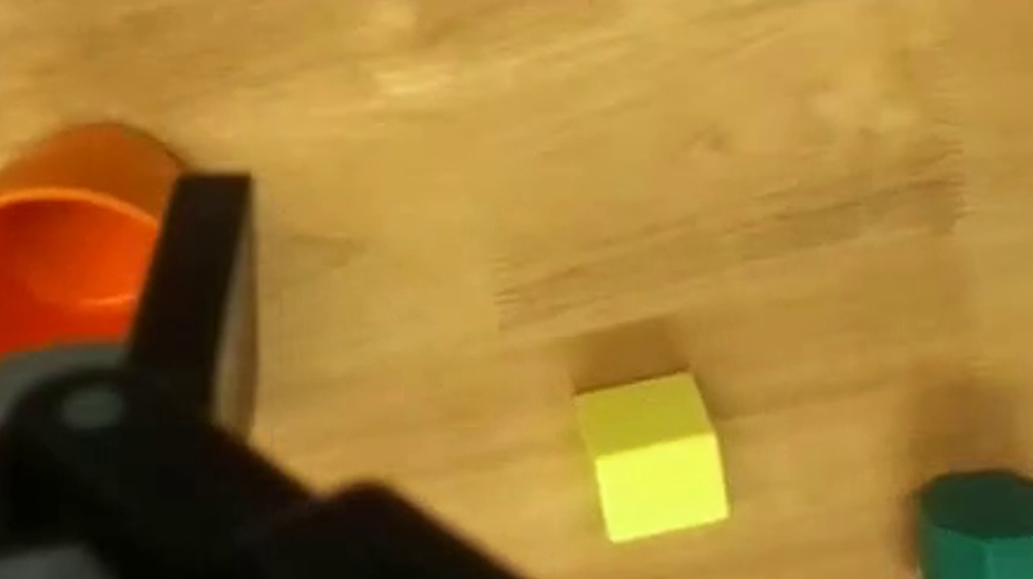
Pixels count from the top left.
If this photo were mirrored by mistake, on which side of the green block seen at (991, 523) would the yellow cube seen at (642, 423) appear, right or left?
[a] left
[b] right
[b] right
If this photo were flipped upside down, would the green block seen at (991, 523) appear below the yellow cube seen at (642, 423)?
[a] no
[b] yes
[a] no
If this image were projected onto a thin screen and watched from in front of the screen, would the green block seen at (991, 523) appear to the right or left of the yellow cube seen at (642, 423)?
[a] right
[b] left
[a] right
